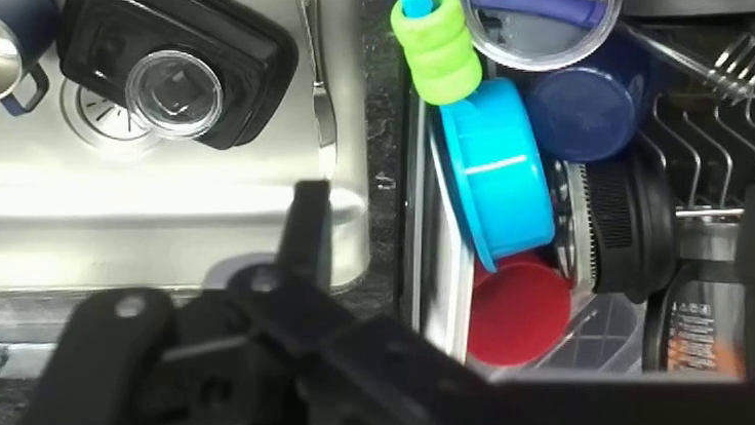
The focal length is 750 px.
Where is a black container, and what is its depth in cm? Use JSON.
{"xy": [187, 43], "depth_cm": 68.6}
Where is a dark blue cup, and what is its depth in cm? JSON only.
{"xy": [580, 108], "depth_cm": 41.5}
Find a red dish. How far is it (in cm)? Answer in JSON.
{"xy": [520, 308], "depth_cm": 49.5}
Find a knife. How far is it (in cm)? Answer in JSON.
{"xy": [319, 73], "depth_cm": 75.7}
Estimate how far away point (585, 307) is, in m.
0.535
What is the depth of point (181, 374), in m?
0.110
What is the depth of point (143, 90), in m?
0.699
